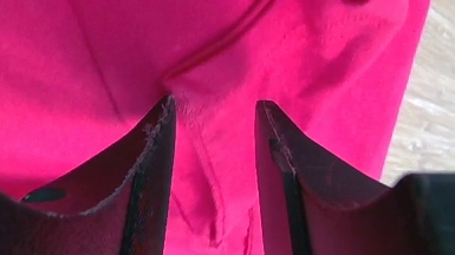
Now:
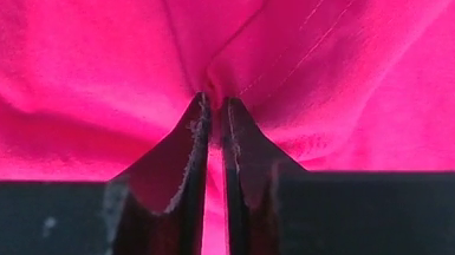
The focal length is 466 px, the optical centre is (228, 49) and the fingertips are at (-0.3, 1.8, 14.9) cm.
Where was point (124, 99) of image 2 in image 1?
[55, 152]
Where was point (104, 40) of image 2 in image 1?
[34, 102]
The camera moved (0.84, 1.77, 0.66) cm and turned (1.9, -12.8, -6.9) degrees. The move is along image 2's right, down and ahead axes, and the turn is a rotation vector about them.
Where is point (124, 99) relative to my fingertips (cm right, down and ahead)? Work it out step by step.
Match in image 1: (55, 152)
Lens distortion: small
Without the rotation = (55, 152) rotated by (-1.9, 12.8, 6.9) degrees = (154, 148)
Disparity in y = 148 - 99 = 49 px
Pixels from centre = 148 - 49 = 99 px
Depth = (focal length × move down - pixels from centre × move ahead) / disparity = (466 × 1.77 - 99 × 0.66) / 49 = (824.82 - 65.34) / 49 = 759.48 / 49 = 15.5 cm
Right of the camera = (x - centre x) × depth / focal length = (124 - 228) × 15.5 / 466 = -3.5 cm
Down from the camera = (y - centre y) × depth / focal length = (99 - 49) × 15.5 / 466 = 1.7 cm
Offset = (right, down, depth) - fingertips = (-3.5, 1.7, 15.5) - (-0.3, 1.8, 14.9) = (-3.2, -0.1, 0.6) cm
Between the fingers? maybe
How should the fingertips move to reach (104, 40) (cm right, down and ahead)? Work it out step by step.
Match in image 1: (34, 102)
Lens distortion: small
Without the rotation = (34, 102) rotated by (-1.9, 12.8, 6.9) degrees = (141, 98)
Disparity in y = 98 - 40 = 58 px
Pixels from centre = 98 - 49 = 49 px
Depth = (focal length × move down - pixels from centre × move ahead) / disparity = (466 × 1.77 - 49 × 0.66) / 58 = (824.82 - 32.34) / 58 = 792.48 / 58 = 13.7 cm
Right of the camera = (x - centre x) × depth / focal length = (104 - 228) × 13.7 / 466 = -3.6 cm
Down from the camera = (y - centre y) × depth / focal length = (40 - 49) × 13.7 / 466 = -0.3 cm
Offset = (right, down, depth) - fingertips = (-3.6, -0.3, 13.7) - (-0.3, 1.8, 14.9) = (-3.3, -2.1, -1.2) cm
Between the fingers? no
